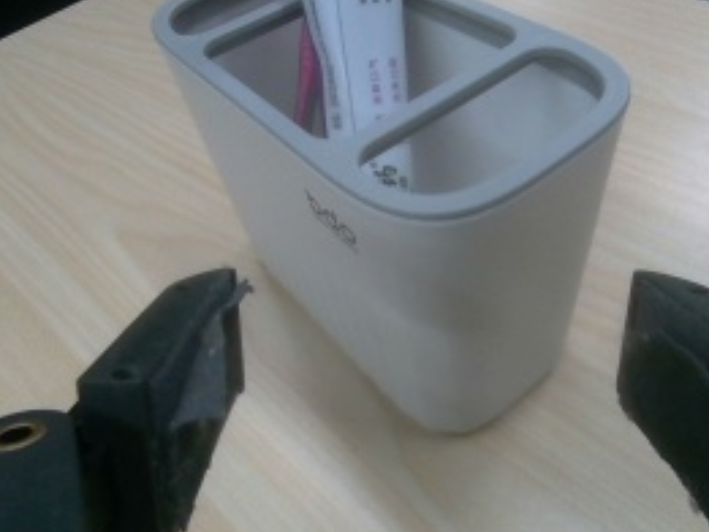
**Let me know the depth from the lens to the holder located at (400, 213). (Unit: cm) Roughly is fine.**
12 cm.

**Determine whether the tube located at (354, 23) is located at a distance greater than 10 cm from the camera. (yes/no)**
Yes.

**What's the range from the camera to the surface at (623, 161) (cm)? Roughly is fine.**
29 cm.

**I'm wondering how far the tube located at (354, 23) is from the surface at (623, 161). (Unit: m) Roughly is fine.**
0.17 m.

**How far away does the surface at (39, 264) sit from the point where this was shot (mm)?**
294 mm.

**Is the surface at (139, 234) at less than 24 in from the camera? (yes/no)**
Yes.

